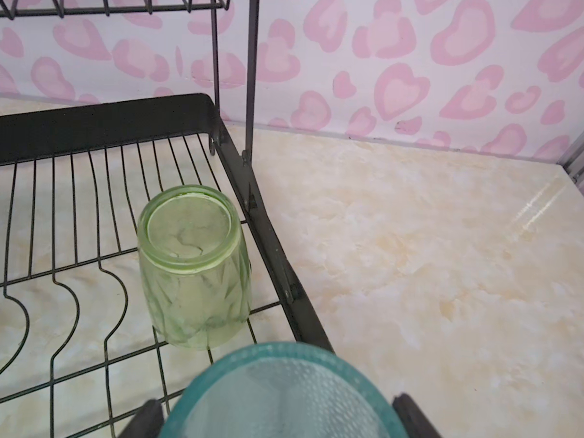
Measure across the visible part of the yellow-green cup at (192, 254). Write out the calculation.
Physical size ~ 11.6 cm
Opposite edges: (181, 185), (209, 348)
Size in the image = sqrt((209 - 181)**2 + (348 - 185)**2) = 165 px
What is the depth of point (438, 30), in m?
0.40
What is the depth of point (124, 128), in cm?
37.1
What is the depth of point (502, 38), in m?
0.40
